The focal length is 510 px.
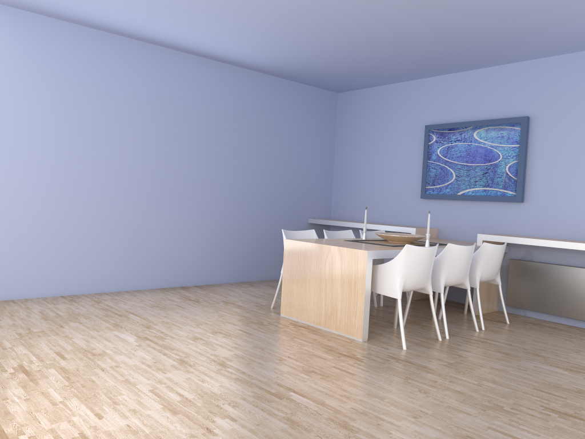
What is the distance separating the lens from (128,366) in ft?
10.2

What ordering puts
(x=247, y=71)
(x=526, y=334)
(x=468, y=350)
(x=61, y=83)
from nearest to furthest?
1. (x=468, y=350)
2. (x=526, y=334)
3. (x=61, y=83)
4. (x=247, y=71)

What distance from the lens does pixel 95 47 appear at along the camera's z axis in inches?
202

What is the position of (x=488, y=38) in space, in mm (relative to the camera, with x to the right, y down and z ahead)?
(1837, -1698, 4757)

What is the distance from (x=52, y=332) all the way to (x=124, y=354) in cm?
80

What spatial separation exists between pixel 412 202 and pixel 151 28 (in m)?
3.66

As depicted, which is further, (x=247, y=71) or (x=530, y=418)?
(x=247, y=71)

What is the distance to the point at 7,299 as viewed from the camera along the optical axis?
15.6ft

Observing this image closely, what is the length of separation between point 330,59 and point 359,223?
2.06 meters

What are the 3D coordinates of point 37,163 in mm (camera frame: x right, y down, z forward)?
(-2439, -533, 4844)

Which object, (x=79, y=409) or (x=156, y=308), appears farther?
(x=156, y=308)

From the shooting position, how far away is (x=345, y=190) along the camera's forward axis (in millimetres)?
7311

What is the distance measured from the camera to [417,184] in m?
6.39

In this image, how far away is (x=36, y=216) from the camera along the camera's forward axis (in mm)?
4866

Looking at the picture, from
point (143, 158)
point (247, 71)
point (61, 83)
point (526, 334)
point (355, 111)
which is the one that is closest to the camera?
point (526, 334)

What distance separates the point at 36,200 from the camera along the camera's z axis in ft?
16.0

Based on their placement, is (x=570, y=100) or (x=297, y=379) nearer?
(x=297, y=379)

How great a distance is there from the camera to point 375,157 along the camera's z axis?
22.7ft

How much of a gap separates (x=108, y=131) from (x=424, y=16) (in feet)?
10.8

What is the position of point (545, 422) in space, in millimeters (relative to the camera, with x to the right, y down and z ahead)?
(1315, 1051, 2628)

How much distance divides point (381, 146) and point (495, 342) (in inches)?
132

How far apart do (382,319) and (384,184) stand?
2.45m

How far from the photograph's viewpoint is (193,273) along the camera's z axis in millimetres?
6048
